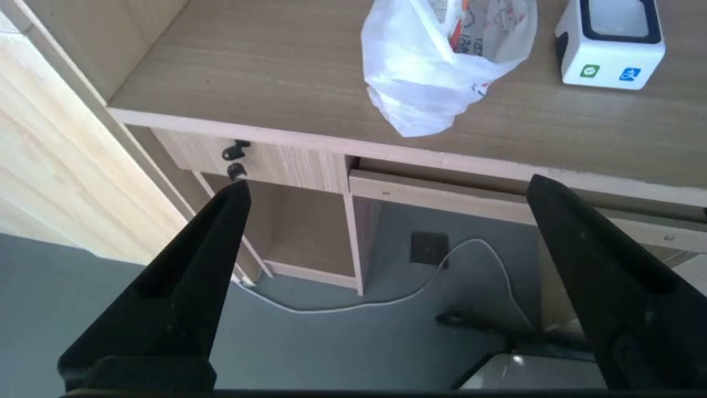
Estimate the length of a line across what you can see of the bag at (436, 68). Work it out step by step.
Actual size ≈ 16.1 cm
Endpoints: (363, 68), (513, 68)
Size in the image = 513 - 363 = 150 px
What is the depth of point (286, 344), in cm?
101.7
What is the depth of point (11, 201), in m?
0.832
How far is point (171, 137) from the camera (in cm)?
53.8
